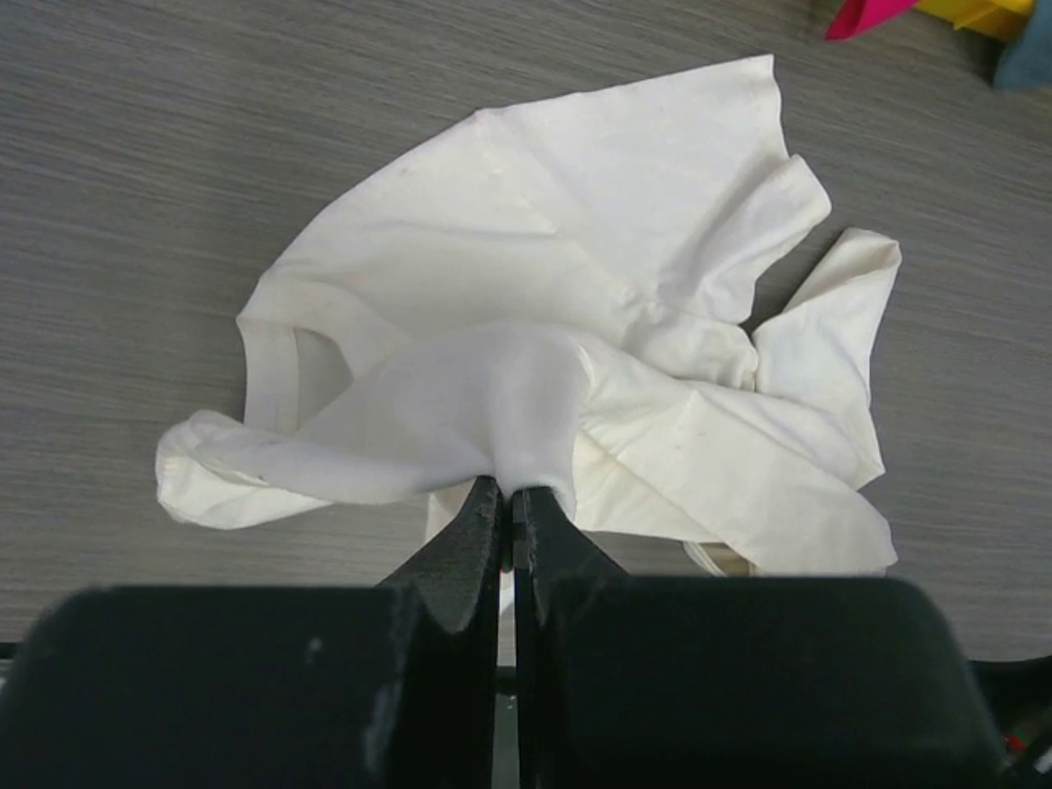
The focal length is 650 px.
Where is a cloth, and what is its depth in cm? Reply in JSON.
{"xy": [516, 308], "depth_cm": 40.1}
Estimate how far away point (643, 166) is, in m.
0.41
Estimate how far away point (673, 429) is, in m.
0.41
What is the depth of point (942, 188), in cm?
47.2
